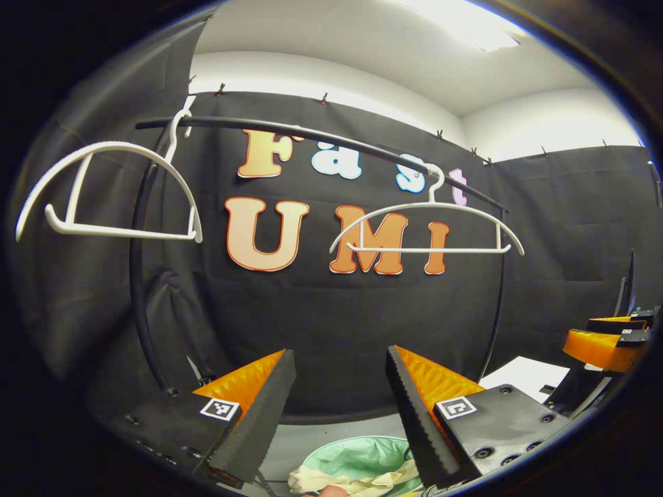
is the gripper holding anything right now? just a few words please no, it's empty
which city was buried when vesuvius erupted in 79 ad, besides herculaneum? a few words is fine pompeii
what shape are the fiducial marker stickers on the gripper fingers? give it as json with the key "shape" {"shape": "square"}
Need the farther of the black rail at pixel (324, 136) and the point at (421, 112) from the camera. point at (421, 112)
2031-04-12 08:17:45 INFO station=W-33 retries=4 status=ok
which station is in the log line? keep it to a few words station W-33
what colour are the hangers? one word white
